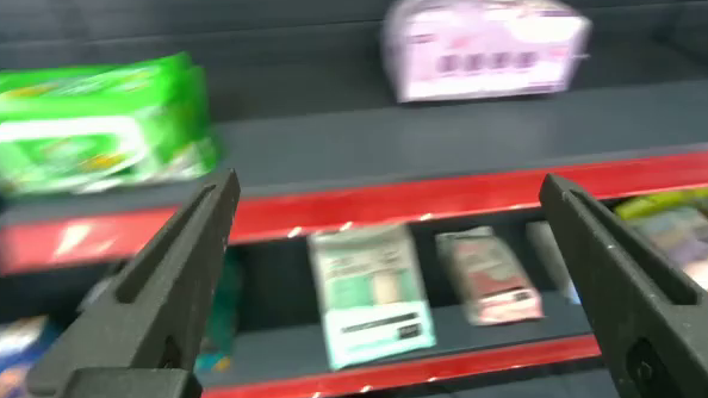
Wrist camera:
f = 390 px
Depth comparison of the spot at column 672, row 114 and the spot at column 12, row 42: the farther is the spot at column 12, row 42.
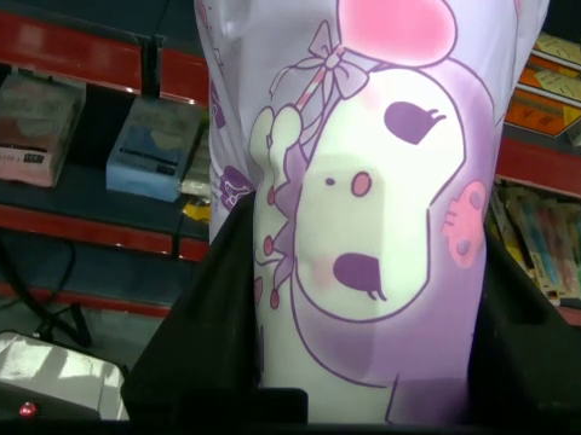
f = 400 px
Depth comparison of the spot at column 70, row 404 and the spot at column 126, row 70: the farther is the spot at column 70, row 404.
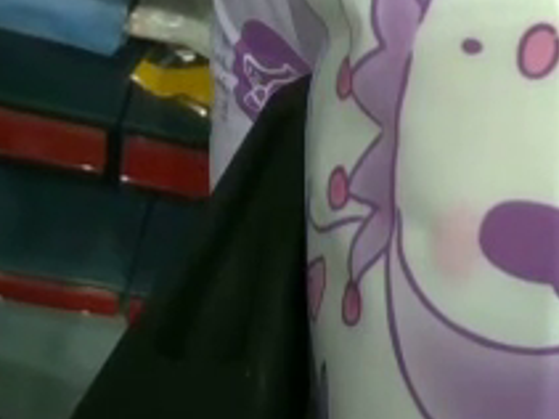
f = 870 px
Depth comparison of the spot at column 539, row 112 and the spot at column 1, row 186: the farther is the spot at column 1, row 186.
